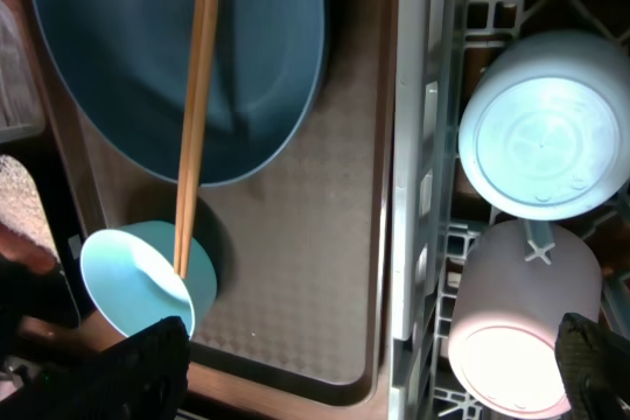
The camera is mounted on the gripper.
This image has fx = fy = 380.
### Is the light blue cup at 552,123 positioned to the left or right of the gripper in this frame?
Going by the photo, right.

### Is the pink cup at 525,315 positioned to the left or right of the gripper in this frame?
Going by the photo, right.

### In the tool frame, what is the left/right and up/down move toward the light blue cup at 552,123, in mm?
Go 61 millimeters to the right and 46 millimeters up.

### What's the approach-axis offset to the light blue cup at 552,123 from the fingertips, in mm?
About 51 millimeters, forward only.

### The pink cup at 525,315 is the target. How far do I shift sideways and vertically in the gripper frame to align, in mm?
In the tool frame, pointing the fingers straight at the pink cup at 525,315 calls for a shift of 67 millimeters to the right and 34 millimeters down.

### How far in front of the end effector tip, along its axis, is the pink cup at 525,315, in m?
Approx. 0.052 meters.

